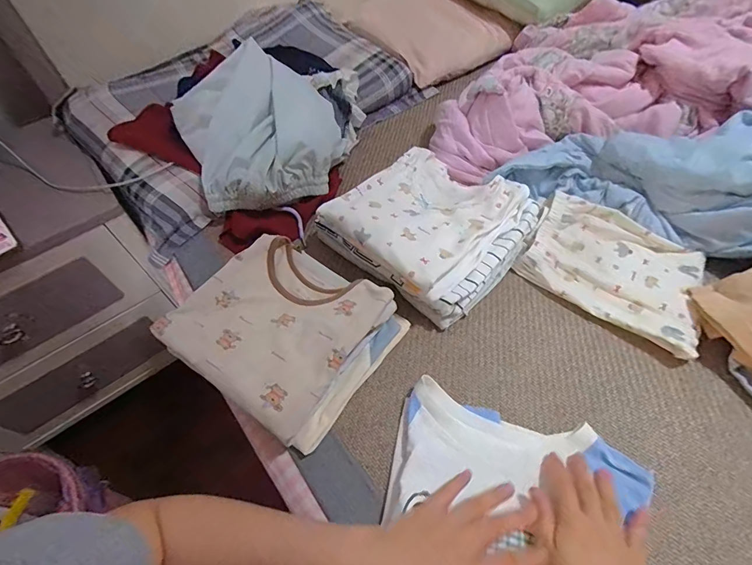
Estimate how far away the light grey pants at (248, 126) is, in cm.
67.5
